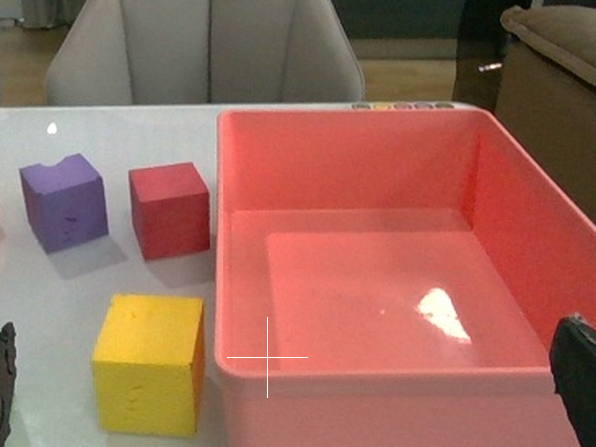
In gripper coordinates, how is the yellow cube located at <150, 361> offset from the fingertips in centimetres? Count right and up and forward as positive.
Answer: (-4.0, -20.1, +20.1)
